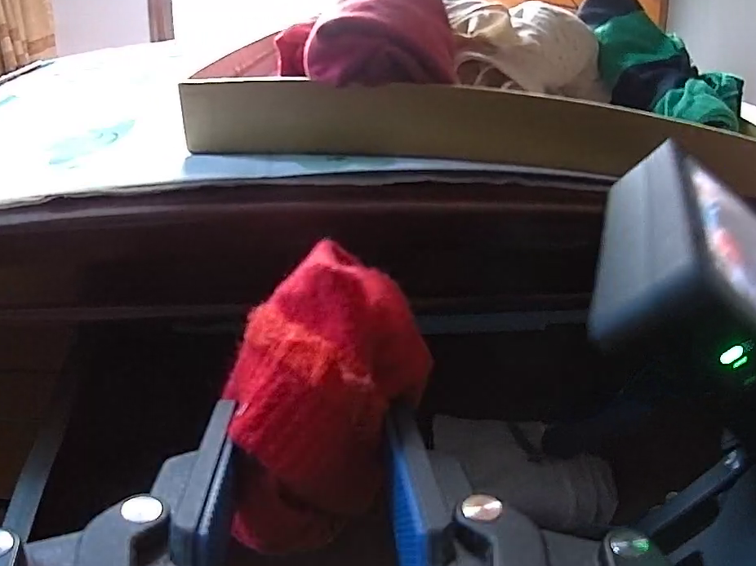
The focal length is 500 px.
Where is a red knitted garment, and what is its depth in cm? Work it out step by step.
Pixel: (332, 348)
Endpoints: (233, 369), (381, 434)
Apparent size = sqrt((381 - 233)**2 + (434 - 369)**2) = 162 px
Physical size ~ 3.3 cm
Distance from the camera = focal length * physical size / apparent size = 500 * 3.3 / 162 = 10.2 cm
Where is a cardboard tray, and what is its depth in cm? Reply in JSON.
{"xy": [233, 116], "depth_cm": 18.3}
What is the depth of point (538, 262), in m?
0.170
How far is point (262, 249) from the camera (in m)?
0.165
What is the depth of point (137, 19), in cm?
103.6
